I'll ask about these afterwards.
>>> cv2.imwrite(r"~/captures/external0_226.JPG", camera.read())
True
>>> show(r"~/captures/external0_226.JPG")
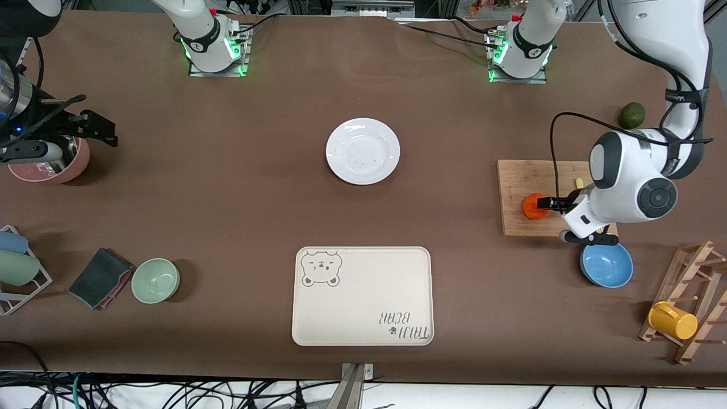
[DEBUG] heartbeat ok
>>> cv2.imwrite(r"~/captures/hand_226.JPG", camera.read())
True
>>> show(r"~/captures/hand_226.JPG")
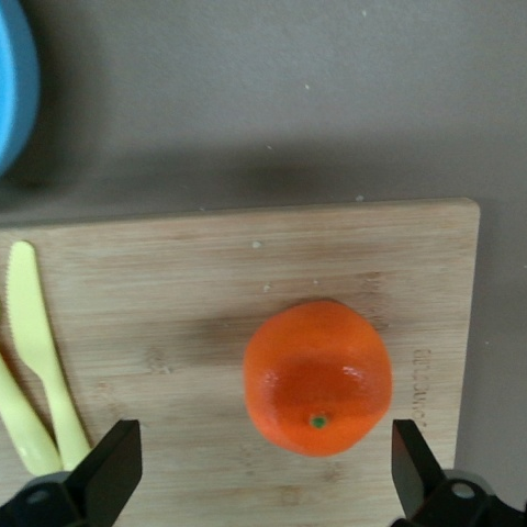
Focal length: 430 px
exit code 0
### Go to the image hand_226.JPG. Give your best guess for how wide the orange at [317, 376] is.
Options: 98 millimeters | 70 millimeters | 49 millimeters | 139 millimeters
70 millimeters

